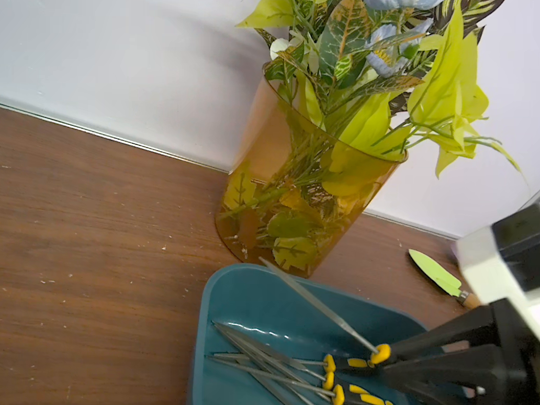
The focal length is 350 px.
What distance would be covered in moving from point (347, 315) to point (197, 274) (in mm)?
152

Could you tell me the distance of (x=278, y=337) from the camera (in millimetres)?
323

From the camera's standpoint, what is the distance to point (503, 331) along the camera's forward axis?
0.724 feet

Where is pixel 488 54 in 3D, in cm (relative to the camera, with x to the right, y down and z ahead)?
(31.8, -19.6, 55.5)

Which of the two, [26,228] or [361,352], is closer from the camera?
[26,228]

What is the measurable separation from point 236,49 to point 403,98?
0.22 meters

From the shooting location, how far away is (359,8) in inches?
12.36

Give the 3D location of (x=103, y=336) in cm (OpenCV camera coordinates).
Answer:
(-12.8, 9.7, 25.7)

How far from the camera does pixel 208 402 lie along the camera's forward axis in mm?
253

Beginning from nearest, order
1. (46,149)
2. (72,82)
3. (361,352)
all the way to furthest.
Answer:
(361,352), (46,149), (72,82)

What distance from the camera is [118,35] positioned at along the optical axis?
1.408 ft

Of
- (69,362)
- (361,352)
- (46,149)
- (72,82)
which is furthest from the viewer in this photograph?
(72,82)

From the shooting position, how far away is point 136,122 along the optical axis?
48.2cm

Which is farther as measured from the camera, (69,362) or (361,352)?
(361,352)

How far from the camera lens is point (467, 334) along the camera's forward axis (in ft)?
0.78

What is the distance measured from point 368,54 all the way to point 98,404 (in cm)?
31.4

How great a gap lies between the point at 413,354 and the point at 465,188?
1.752 feet

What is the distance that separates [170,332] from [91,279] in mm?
79

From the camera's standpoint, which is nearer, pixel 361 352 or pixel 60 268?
pixel 60 268

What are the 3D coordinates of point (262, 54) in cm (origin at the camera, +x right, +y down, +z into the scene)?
(-1.0, -17.0, 47.6)

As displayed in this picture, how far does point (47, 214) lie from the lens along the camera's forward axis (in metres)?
0.32

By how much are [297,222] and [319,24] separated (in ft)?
0.60

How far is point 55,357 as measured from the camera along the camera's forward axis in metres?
0.23
